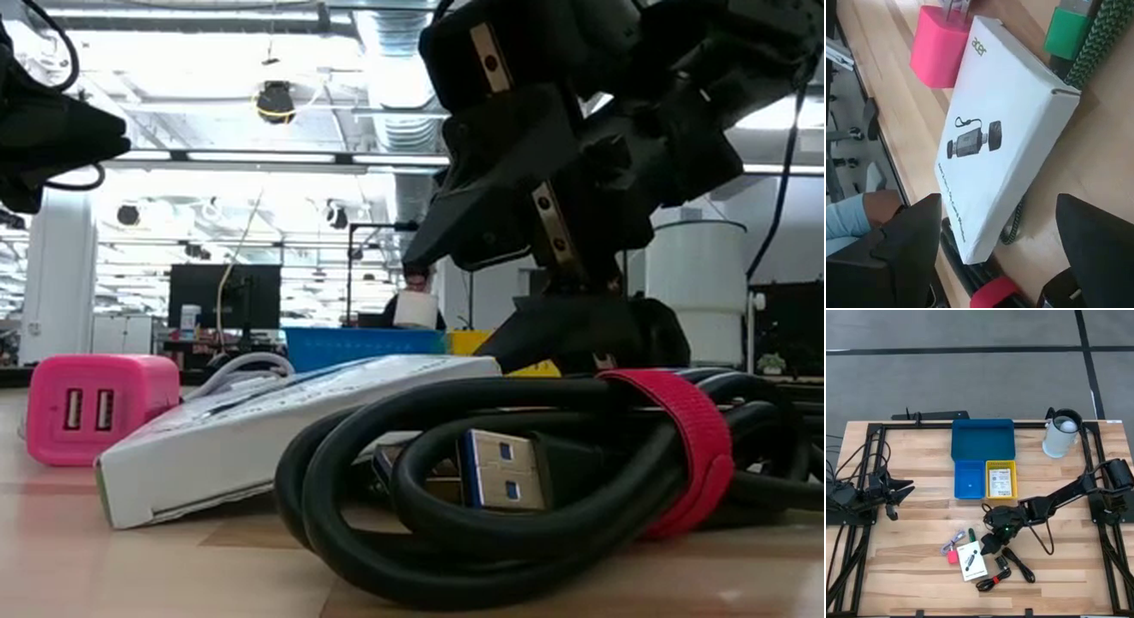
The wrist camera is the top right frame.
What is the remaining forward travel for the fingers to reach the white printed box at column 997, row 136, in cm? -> Roughly 2.8 cm ahead of the tips.
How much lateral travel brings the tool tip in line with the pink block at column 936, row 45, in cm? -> Looks like 3.1 cm left.
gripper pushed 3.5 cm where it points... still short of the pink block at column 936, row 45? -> yes
